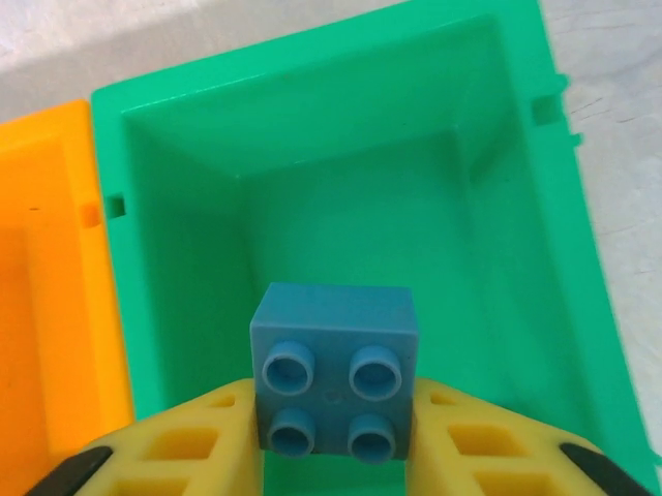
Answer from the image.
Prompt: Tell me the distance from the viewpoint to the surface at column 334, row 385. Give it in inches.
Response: 3 in

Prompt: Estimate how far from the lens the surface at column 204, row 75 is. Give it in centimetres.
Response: 11 cm

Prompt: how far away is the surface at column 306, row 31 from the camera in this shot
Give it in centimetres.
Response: 10 cm

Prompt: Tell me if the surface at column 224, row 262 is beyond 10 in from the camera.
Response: no

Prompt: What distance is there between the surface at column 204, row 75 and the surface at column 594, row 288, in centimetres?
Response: 11 cm

